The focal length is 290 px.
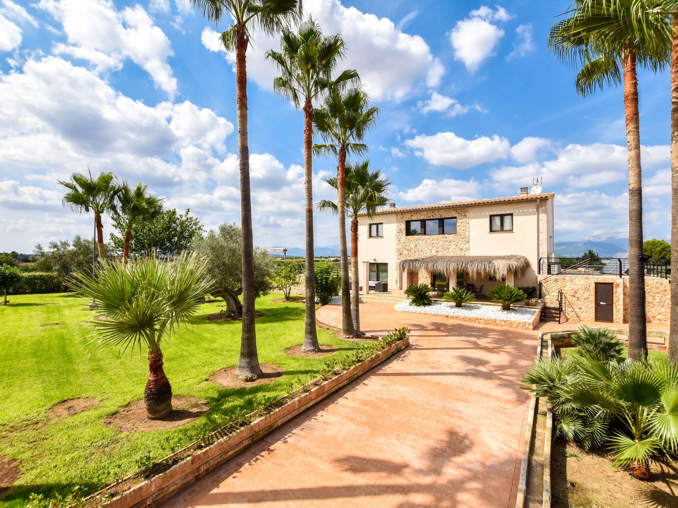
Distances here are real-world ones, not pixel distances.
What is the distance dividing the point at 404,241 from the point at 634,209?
17.4m

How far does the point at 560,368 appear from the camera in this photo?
6176mm

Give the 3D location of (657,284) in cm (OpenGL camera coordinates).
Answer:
(1647, -158, -1503)

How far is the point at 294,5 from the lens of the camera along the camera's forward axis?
801cm

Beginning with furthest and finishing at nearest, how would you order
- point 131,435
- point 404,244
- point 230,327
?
point 404,244
point 230,327
point 131,435

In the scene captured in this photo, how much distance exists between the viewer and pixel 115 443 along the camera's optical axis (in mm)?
4980

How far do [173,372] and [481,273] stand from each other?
18.3 m

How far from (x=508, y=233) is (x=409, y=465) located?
1967 centimetres

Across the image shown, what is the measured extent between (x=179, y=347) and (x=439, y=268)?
1646cm

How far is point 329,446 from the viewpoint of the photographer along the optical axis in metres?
4.98

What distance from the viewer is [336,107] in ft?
35.8

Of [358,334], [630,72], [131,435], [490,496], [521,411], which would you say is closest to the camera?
[490,496]

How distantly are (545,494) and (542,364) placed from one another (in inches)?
124

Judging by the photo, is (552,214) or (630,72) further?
(552,214)

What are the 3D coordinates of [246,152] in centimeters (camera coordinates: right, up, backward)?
(-246, 270, -775)

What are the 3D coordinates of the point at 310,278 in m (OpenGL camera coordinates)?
(-0.99, -0.86, -10.03)

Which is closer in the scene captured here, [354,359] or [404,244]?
[354,359]

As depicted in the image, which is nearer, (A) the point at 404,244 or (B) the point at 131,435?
(B) the point at 131,435

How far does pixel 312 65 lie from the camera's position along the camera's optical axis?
31.9 ft

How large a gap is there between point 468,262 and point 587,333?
34.5ft

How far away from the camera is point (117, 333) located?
549 cm

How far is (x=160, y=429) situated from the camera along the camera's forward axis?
542 cm

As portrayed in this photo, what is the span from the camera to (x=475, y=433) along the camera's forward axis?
537 centimetres
